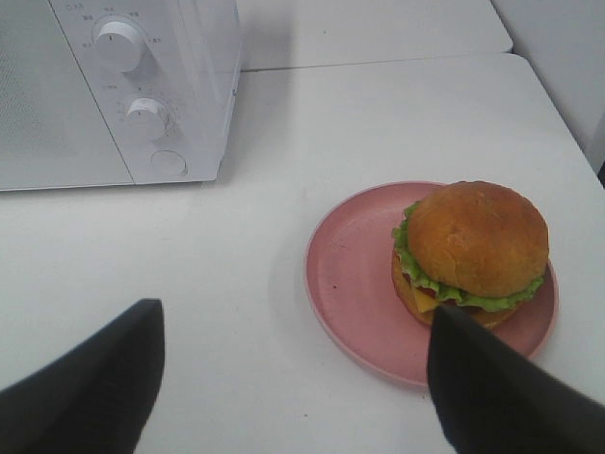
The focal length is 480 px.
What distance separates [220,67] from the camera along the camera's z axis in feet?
1.797

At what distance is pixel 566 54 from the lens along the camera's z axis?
0.557 metres

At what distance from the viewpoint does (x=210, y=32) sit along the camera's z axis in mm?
512

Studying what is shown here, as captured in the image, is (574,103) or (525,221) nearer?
(525,221)

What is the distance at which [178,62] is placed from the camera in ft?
1.375

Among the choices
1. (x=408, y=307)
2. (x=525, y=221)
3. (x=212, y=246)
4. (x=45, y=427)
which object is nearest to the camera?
(x=45, y=427)

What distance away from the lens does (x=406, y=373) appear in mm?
377

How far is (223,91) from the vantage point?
55.2 centimetres

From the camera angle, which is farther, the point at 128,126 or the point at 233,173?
the point at 233,173

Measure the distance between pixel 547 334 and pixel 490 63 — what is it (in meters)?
0.411

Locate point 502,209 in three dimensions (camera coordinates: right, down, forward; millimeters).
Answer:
(143, -13, 347)

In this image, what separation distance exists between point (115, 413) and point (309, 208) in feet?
1.381

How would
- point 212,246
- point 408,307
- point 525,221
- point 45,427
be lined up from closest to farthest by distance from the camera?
point 45,427, point 525,221, point 408,307, point 212,246

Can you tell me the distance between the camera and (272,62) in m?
0.693

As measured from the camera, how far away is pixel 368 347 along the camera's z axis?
0.393m

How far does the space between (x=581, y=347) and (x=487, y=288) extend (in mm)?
105

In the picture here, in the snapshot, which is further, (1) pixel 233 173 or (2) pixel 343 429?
(1) pixel 233 173

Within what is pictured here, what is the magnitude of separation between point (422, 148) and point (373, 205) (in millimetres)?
114

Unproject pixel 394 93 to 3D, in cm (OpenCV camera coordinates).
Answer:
(11.9, -17.3, 61.8)

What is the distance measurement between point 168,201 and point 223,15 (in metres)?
0.234

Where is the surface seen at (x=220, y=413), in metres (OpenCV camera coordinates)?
(-0.063, 0.142, 0.375)

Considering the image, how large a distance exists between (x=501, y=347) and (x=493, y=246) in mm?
259

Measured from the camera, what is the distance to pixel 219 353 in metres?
0.407
